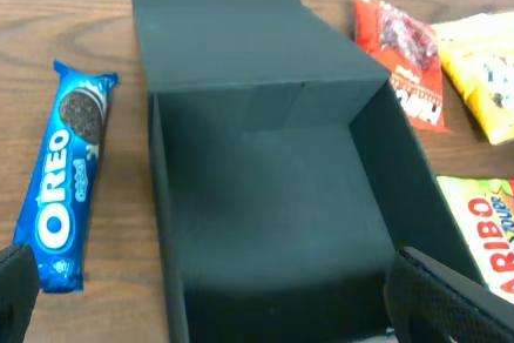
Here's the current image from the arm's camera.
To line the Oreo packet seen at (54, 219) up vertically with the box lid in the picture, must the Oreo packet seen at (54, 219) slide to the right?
Yes.
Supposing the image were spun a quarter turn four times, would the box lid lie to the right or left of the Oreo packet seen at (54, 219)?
Right.
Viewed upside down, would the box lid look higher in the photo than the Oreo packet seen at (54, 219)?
No.
